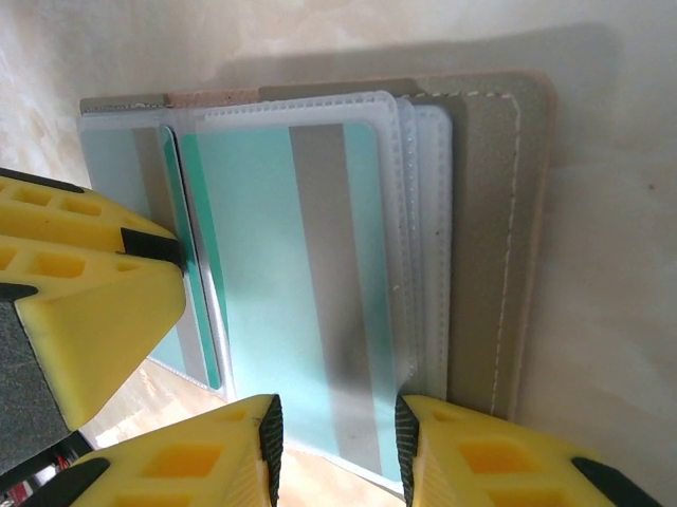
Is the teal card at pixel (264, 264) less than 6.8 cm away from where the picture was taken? Nope.
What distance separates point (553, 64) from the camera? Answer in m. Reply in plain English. Relative to the camera, point (553, 64) sits at a depth of 0.061 m.
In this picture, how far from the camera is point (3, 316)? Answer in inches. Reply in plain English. The camera is separated from point (3, 316) by 2.9 in.
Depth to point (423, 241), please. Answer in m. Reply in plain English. From the lens, point (423, 241) is about 0.080 m away.
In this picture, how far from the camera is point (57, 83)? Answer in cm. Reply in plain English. From where the picture was taken, point (57, 83) is about 16.5 cm away.
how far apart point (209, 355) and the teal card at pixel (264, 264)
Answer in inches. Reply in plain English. From point (209, 355) to the teal card at pixel (264, 264) it is 2.0 in.
